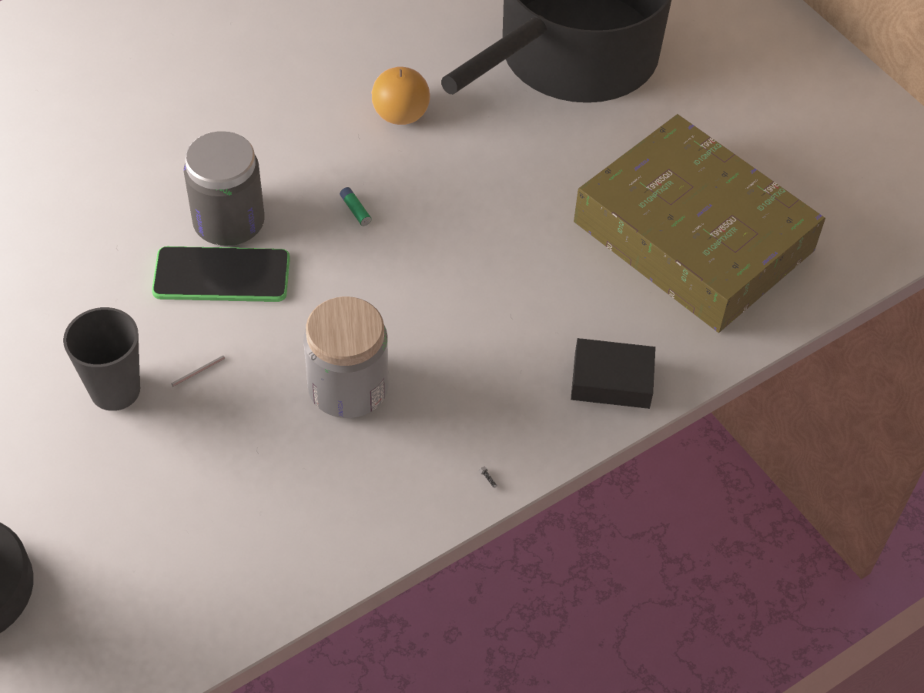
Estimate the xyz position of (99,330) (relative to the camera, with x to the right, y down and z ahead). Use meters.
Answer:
(-0.363, -0.016, 1.566)

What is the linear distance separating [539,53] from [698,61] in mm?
217

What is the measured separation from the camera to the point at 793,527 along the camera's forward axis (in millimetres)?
2559

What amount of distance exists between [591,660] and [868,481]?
501mm

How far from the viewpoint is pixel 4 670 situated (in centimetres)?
142.1

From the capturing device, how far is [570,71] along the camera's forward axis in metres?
1.821

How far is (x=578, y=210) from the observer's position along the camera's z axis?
173.0 cm

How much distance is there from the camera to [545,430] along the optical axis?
158.9cm

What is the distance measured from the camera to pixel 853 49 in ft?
6.325

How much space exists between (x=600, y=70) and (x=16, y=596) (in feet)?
2.891

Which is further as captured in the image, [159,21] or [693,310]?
[159,21]

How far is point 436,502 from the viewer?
60.48 inches

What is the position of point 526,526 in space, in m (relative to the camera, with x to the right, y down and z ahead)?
(0.105, 0.293, 2.546)

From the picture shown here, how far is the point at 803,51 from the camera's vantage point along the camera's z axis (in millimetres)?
1924

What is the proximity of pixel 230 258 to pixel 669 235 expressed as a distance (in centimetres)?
47.4

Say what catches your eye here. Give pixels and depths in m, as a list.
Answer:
- battery [355, 206]: 1.738 m

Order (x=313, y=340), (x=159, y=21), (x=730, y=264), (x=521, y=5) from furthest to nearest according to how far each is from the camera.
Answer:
(x=159, y=21)
(x=521, y=5)
(x=730, y=264)
(x=313, y=340)

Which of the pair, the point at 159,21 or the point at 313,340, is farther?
the point at 159,21
